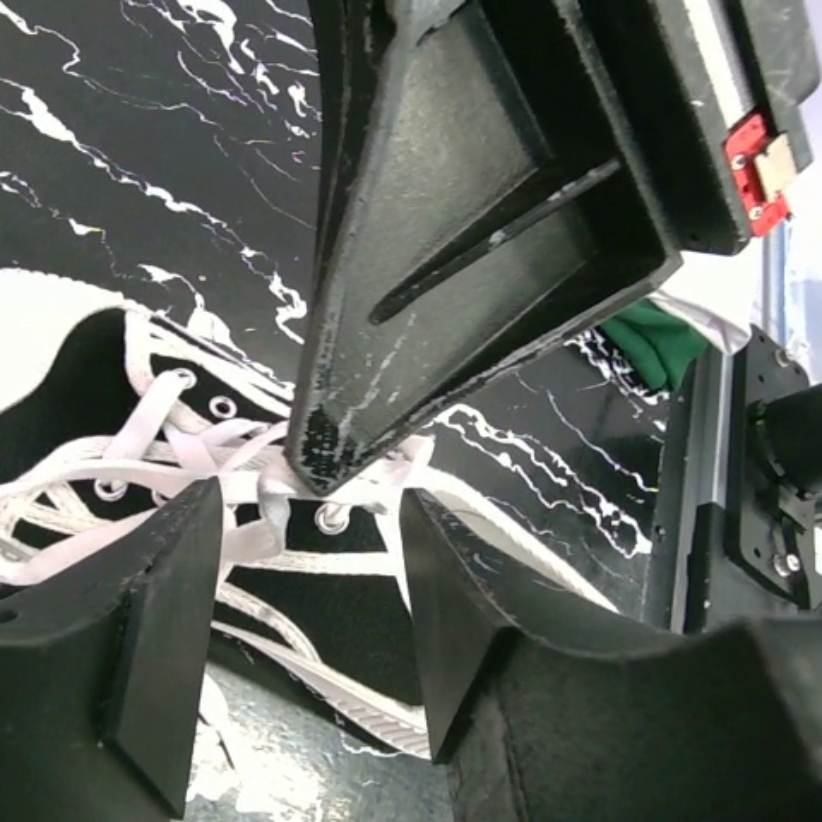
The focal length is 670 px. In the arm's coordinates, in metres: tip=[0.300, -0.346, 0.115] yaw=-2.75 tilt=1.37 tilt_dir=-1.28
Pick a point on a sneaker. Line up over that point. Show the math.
Sneaker: pixel (31, 410)
Where the gripper would land: (316, 503)
Offset right in the picture: about -0.061 m
Offset up in the picture: about 0.037 m
Picture right, in the arm's axes = (cos(yaw), sin(yaw)) = (cos(-2.75), sin(-2.75)) = (-0.924, -0.382)
Picture up, in the arm's axes = (-sin(yaw), cos(yaw)) = (0.382, -0.924)
Move = offset right * picture right + offset up * picture up = -0.061 * (-0.924, -0.382) + 0.037 * (0.382, -0.924) = (0.070, -0.011) m
Target = tip + move = (0.300, -0.346) + (0.070, -0.011) = (0.370, -0.357) m
Distance to move = sqrt(0.070^2 + (-0.011)^2) = 0.071 m
Lined up to begin with (within 0.02 m)? 0.071 >= 0.02, so no
